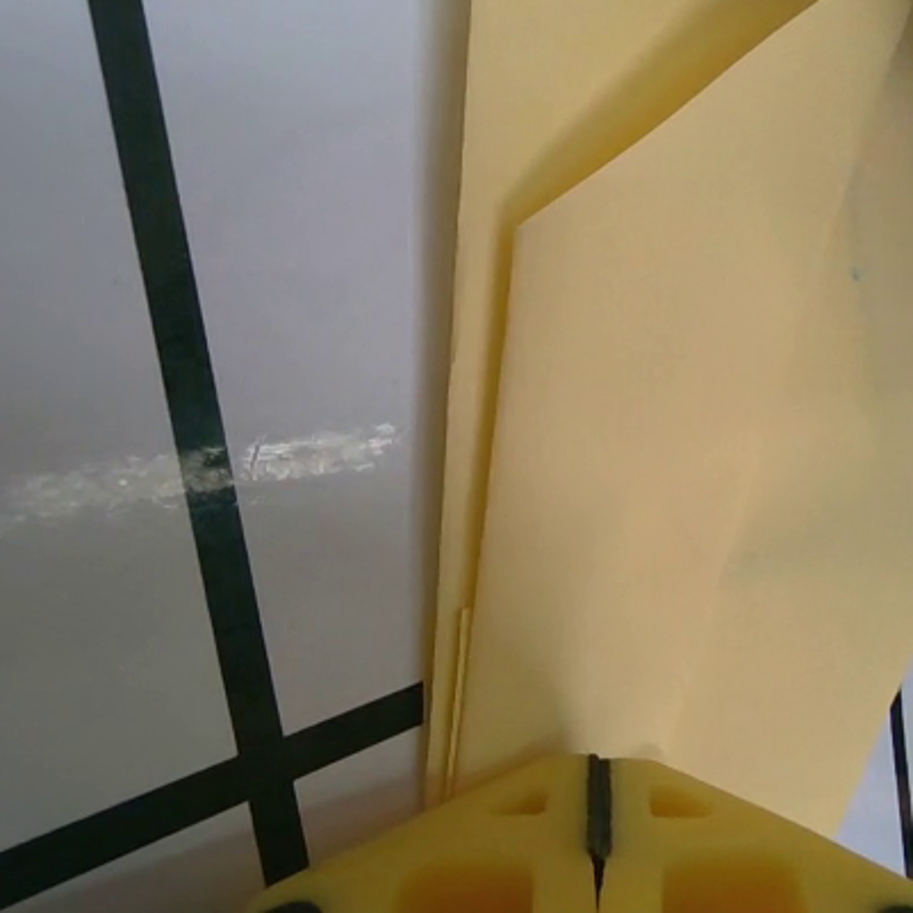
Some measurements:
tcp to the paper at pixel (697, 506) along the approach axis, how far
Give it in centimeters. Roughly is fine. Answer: 3
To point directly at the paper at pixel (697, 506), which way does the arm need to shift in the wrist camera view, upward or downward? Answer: up
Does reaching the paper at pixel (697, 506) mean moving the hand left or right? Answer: right
